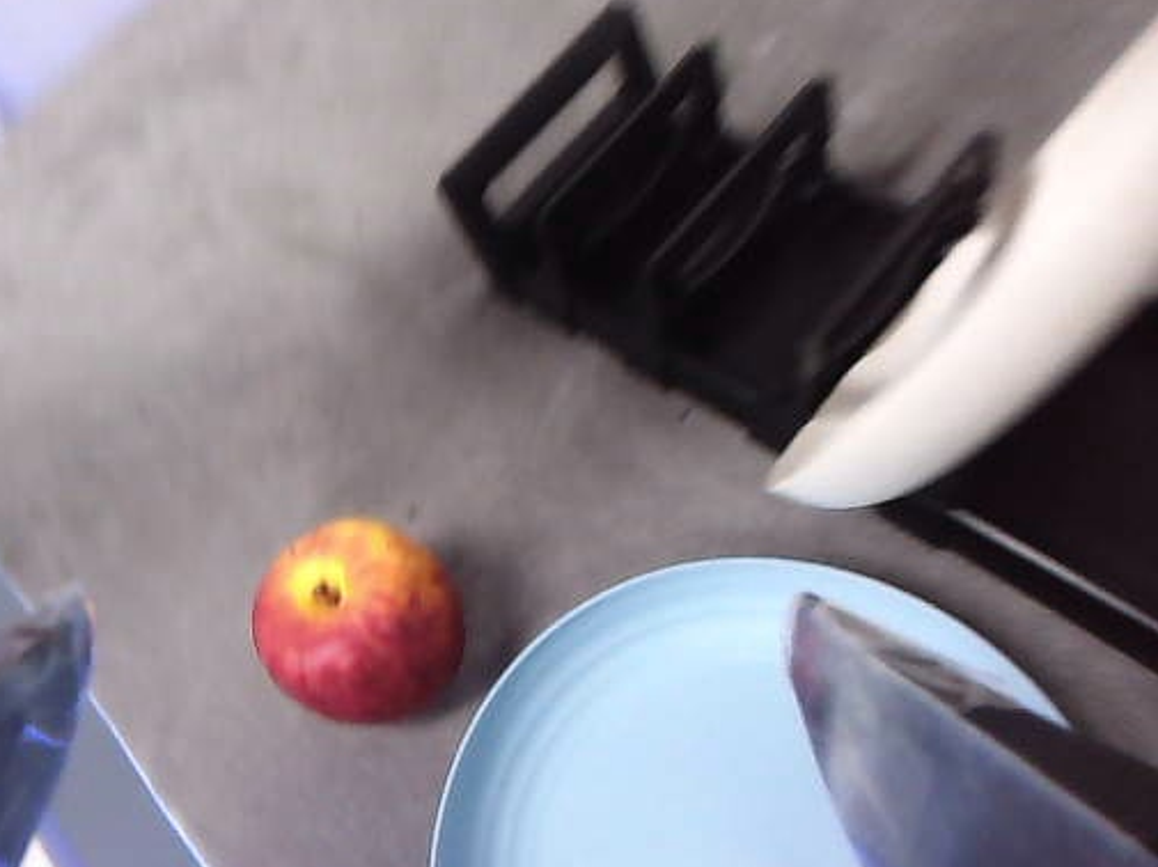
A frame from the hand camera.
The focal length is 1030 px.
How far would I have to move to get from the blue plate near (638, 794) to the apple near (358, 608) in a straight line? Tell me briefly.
Around 113 millimetres.
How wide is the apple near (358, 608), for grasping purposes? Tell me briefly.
About 77 millimetres.
